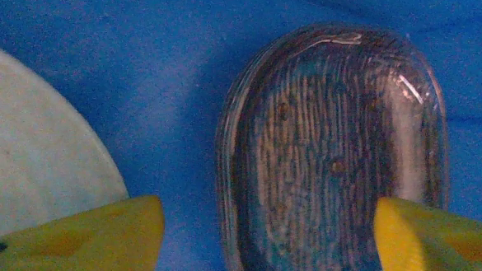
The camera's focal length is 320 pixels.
### I'm aiming for the smoky grey plate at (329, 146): left or right from here?
A: left
B: right
B: right

### distance camera the smoky grey plate
A: 4.3 inches
B: 6.5 inches
B: 6.5 inches

